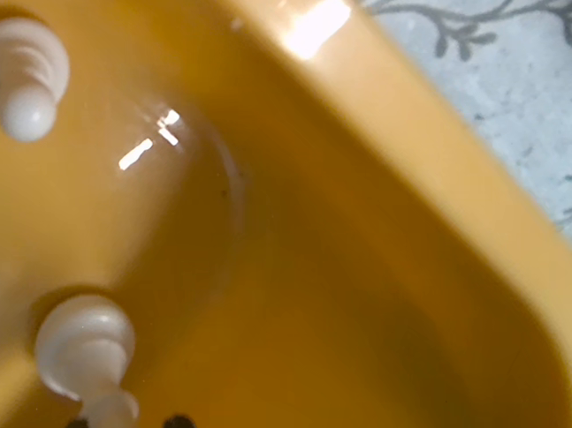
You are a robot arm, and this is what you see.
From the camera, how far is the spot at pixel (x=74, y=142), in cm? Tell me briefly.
9.9 centimeters.
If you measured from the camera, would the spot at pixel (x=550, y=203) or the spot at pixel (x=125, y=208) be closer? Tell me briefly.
The spot at pixel (x=125, y=208) is closest.
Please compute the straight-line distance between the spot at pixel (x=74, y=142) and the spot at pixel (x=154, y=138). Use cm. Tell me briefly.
roughly 1.4 centimeters
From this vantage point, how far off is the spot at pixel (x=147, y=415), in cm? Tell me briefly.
Looks like 12.5 centimeters.
